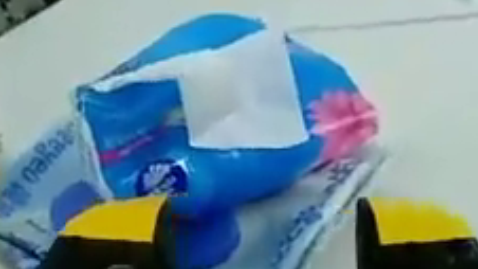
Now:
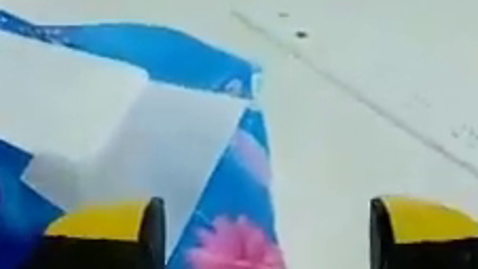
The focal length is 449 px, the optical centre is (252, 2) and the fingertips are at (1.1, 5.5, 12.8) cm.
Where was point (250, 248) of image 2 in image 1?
[343, 107]
